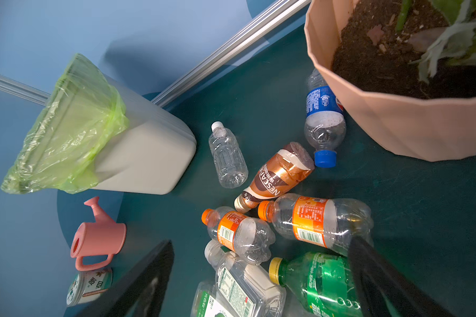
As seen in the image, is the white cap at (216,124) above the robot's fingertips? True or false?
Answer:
True
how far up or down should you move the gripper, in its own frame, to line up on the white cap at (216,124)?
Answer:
Down: 6.3 cm
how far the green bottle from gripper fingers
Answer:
15.9 cm
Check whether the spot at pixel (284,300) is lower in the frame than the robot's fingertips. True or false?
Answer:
True
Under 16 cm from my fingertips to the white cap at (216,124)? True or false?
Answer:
False
